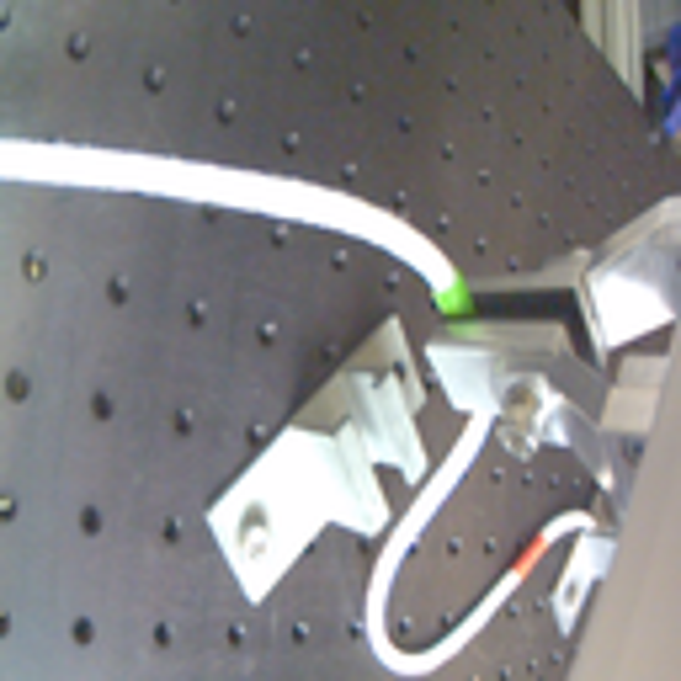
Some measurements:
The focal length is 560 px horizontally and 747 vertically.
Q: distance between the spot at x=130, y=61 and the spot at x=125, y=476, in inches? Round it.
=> about 4 in
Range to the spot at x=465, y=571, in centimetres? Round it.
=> about 23 cm
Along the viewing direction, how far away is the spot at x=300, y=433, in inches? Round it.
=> about 7 in
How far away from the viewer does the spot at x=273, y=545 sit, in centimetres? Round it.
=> about 18 cm
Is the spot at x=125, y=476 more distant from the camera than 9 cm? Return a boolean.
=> true
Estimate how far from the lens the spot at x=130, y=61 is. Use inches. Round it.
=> about 6 in
